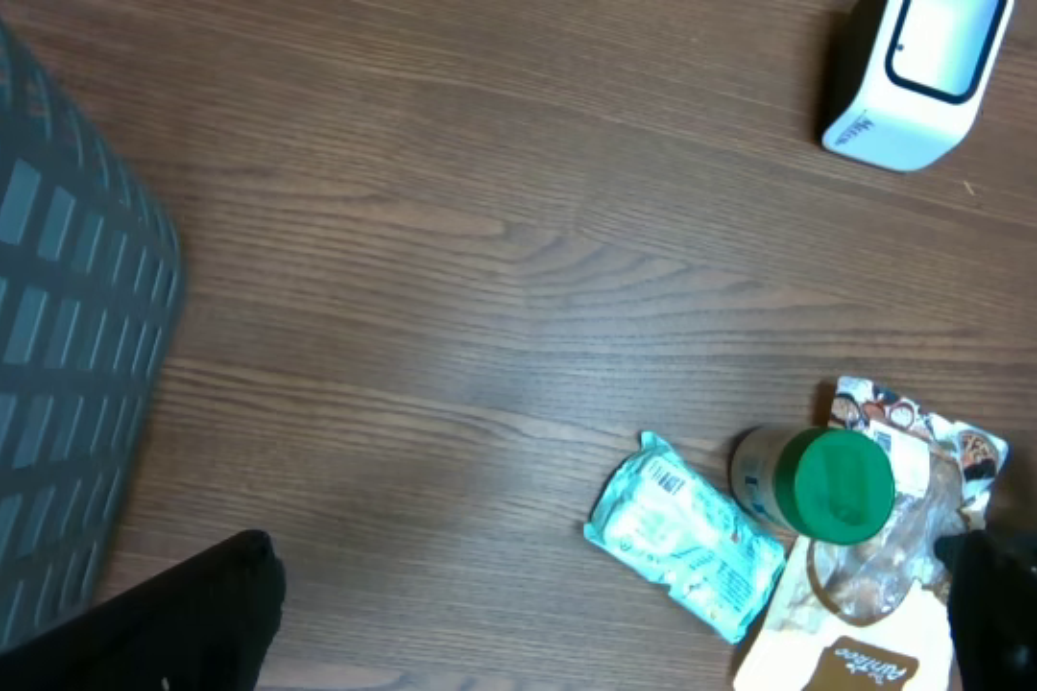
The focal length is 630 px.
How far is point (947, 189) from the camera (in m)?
0.492
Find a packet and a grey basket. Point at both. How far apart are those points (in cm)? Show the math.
Packet: pixel (667, 524), depth ≈ 39.0 cm
Grey basket: pixel (73, 240), depth ≈ 24.1 cm
Gap across the image ≈ 29.3 cm
Depth gap = 39.0 - 24.1 = 14.9 cm
Distance = √(gap across the image² + depth gap²) = √(29.3² + 14.9²) = 32.9 cm
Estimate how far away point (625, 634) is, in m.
0.401
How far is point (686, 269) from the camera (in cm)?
43.7
